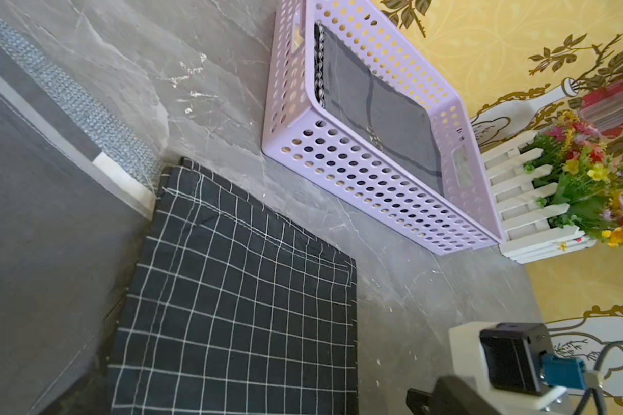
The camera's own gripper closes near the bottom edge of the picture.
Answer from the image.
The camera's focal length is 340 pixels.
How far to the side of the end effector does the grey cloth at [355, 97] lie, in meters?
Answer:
0.112 meters right
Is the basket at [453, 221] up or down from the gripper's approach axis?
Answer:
down
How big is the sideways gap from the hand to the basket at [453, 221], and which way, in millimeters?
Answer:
218 millimeters right
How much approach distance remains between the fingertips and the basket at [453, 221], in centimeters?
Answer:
27.8 centimeters
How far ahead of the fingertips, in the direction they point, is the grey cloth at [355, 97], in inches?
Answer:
14.5 inches
